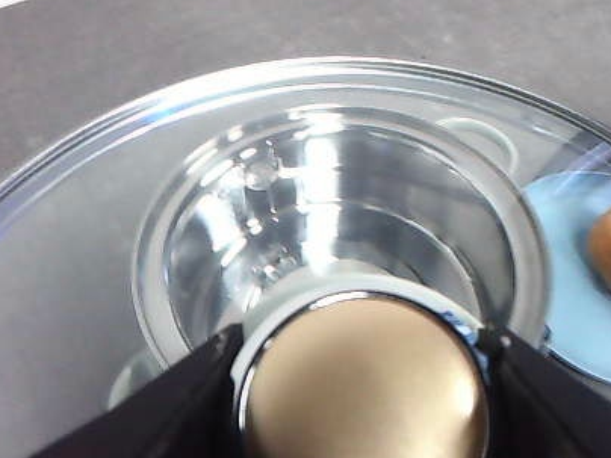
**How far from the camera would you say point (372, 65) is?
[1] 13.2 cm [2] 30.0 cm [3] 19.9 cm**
3

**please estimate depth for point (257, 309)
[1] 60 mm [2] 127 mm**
2

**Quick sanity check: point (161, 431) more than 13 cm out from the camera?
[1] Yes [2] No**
2

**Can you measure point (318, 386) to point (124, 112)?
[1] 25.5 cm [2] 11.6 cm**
2

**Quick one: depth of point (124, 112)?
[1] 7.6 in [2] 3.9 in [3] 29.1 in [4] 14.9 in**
1

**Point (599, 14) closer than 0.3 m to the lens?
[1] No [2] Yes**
1

